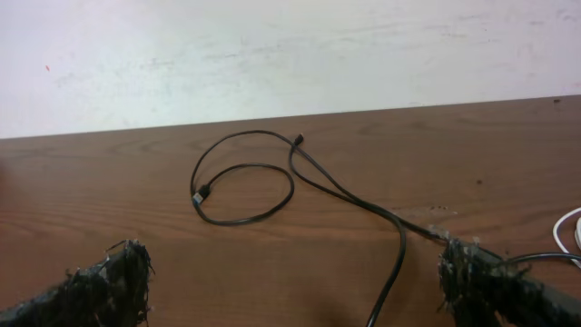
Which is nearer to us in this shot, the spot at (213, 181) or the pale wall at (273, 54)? The spot at (213, 181).
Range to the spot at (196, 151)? 55.3 cm.
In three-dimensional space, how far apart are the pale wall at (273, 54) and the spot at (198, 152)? 23.0 cm.
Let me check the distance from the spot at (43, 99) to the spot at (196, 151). 45.5 cm.
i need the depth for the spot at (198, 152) 54.8 cm.
